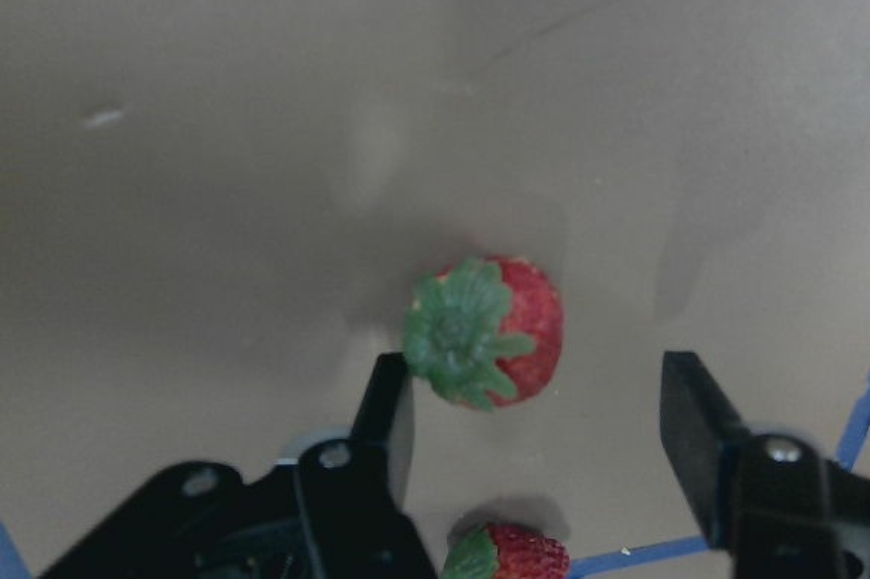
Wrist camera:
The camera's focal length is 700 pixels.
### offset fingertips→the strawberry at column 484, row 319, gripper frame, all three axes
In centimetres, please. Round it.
left by 1 cm, up by 3 cm, back by 3 cm

